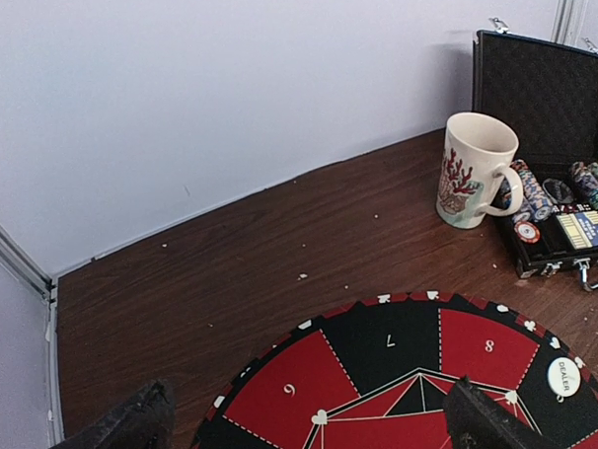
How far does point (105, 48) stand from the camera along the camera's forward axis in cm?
30.3

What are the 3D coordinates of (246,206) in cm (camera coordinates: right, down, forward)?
(-8.0, -2.7, 49.9)

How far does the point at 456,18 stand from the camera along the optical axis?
0.452 metres

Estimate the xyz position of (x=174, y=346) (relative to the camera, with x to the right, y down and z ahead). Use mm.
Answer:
(-147, 143, 354)

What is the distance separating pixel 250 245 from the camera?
0.446 m

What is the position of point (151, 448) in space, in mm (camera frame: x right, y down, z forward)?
(-45, 67, 77)

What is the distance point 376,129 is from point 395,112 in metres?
0.047

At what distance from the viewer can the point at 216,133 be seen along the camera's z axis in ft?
1.454

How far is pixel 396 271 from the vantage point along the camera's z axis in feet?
1.293

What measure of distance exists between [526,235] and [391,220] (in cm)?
19.5

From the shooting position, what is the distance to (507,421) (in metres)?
0.060

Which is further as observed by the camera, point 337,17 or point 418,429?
point 337,17

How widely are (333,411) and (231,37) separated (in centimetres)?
43.5

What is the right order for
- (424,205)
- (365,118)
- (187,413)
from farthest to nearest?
(365,118), (424,205), (187,413)

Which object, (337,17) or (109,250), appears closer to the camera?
(337,17)

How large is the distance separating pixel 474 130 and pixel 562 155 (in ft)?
0.857

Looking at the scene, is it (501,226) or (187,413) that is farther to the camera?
(501,226)

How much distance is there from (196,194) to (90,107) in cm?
21.0

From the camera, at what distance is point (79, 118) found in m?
0.340

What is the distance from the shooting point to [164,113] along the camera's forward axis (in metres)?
0.391

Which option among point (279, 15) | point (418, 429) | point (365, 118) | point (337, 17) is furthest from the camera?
point (365, 118)

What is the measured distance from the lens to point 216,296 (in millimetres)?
397

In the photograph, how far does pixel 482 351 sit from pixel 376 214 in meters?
0.235
